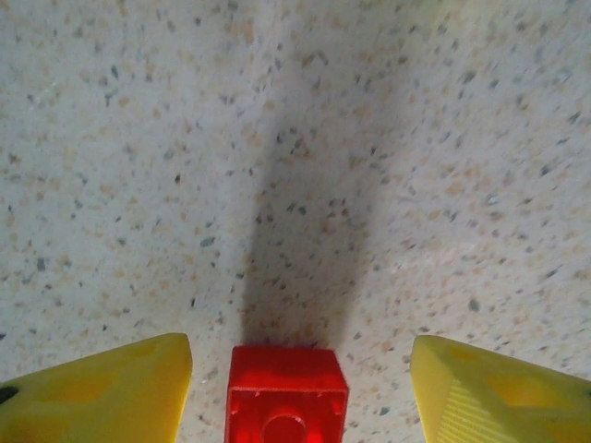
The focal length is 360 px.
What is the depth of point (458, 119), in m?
0.107
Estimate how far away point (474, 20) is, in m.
0.101
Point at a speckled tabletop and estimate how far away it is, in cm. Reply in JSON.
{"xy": [139, 138], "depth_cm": 9.8}
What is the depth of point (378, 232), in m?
0.111
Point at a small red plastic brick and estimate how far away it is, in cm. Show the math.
Location: (287, 396)
Opposite edges: (227, 393), (347, 398)
Apparent size = √((347 - 227)² + (398 - 393)²) = 120 px
True size ≈ 3.1 cm
Distance from the camera = focal length × true size / apparent size = 360 × 3.1 / 120 = 9.3 cm
